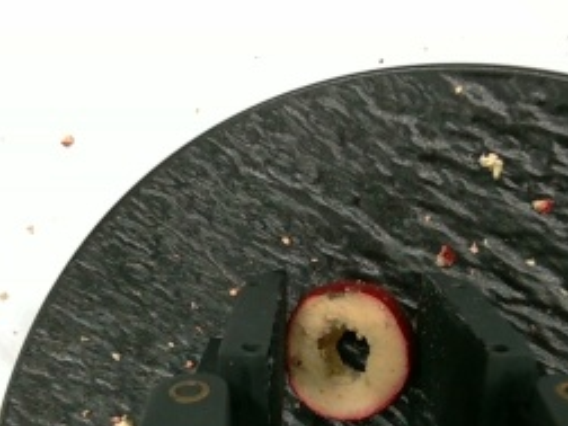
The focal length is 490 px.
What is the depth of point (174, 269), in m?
0.126
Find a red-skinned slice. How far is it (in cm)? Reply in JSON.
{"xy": [345, 393], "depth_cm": 8.6}
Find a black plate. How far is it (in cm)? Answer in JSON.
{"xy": [339, 170], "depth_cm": 11.7}
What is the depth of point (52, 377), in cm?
12.8
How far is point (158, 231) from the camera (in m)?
0.126
